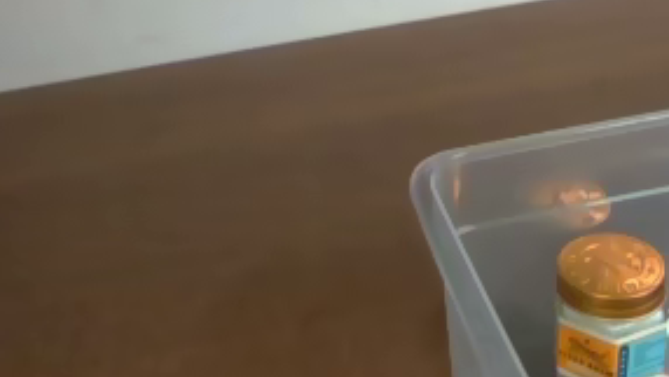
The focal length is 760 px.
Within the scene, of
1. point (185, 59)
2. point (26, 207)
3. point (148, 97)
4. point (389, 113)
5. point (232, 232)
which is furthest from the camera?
point (185, 59)

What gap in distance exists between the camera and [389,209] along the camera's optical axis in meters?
0.427

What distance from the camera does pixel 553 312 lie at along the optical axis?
12.67 inches

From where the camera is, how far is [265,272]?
0.392 meters

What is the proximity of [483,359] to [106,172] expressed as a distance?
34.0 centimetres

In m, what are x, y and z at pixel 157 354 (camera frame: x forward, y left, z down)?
(0.353, 0.080, 0.075)

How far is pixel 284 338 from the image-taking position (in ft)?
1.160

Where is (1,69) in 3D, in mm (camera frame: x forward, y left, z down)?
(598, 267, -96)

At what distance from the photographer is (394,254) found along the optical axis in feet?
1.292

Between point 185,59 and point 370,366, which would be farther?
point 185,59

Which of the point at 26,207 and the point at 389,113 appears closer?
the point at 26,207

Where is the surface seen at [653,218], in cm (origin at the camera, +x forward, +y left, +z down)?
(30.8, -12.8, 1.2)

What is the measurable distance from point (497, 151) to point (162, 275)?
199 mm

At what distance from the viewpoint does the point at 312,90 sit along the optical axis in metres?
0.552

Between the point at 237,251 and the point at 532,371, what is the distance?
6.48 inches

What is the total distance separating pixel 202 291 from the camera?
38.5 centimetres

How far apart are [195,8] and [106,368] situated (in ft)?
1.106

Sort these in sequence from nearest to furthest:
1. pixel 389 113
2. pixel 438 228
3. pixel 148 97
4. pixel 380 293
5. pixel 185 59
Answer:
1. pixel 438 228
2. pixel 380 293
3. pixel 389 113
4. pixel 148 97
5. pixel 185 59

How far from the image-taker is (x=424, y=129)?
0.492m

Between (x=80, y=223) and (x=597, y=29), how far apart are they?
411 millimetres

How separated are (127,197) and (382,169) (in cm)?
15.5

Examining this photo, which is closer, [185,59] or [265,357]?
[265,357]

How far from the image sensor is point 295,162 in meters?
0.476
